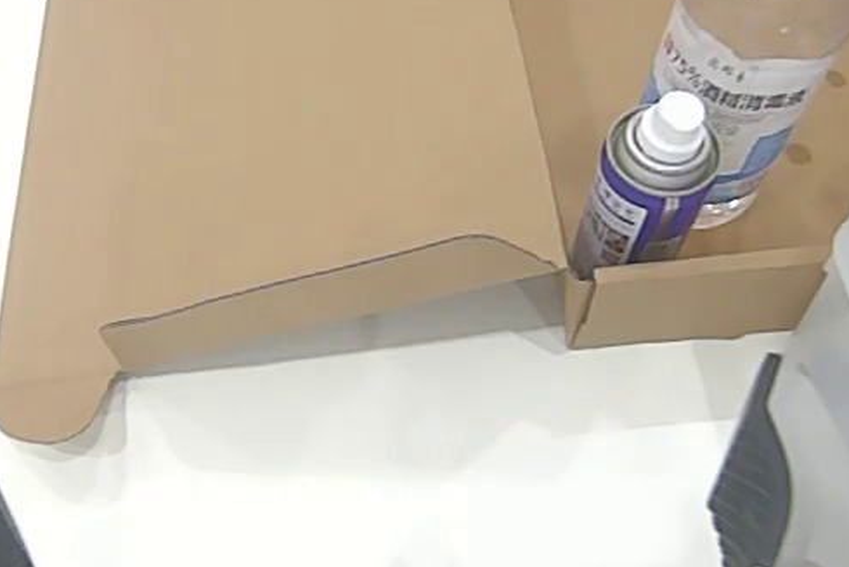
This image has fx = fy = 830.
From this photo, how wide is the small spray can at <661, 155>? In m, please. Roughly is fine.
Approx. 0.04 m.
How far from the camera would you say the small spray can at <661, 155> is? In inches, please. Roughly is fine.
Approx. 12 in.
